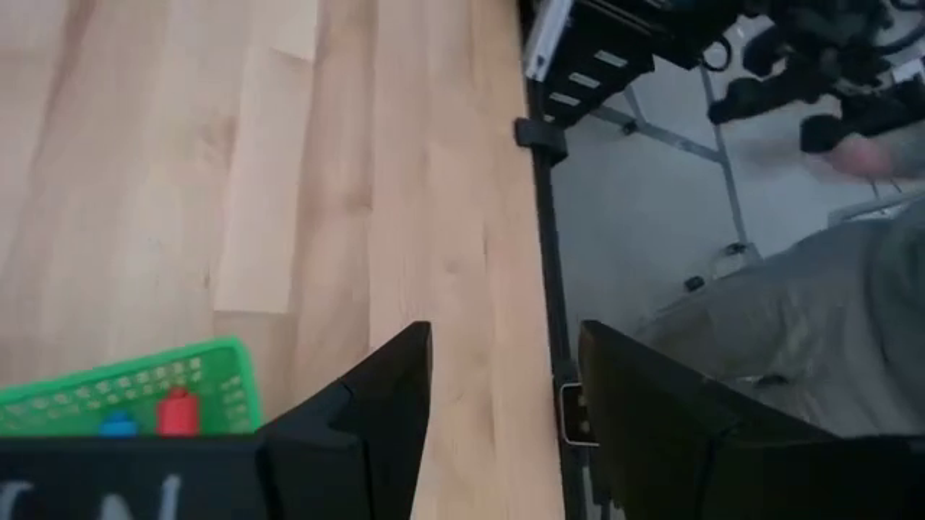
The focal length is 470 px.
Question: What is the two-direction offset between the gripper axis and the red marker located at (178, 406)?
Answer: It's 15.4 cm left and 9.0 cm down.

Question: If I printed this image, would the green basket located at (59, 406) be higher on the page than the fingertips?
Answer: No.

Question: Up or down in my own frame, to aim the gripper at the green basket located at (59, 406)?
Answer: It's down in the gripper's frame.

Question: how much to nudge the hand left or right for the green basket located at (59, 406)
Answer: 18.4 cm left, approximately.

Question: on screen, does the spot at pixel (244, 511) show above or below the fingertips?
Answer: The spot at pixel (244, 511) appears below the fingertips in the image.

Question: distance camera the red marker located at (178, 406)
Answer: Around 23.1 cm.

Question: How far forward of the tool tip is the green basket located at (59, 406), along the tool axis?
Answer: Roughly 6.8 cm ahead of the tips.

